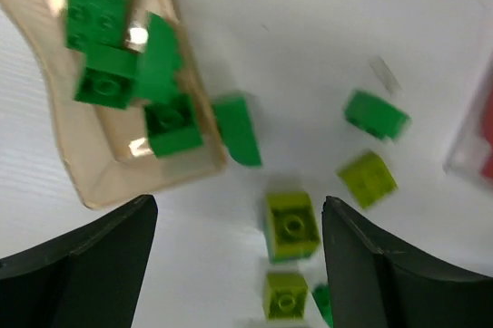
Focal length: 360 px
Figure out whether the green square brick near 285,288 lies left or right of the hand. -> right
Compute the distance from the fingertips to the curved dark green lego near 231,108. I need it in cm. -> 8.5
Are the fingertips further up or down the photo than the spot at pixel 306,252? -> up
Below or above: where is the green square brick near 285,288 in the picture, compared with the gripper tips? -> below
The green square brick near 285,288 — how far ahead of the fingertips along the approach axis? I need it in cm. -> 2.2
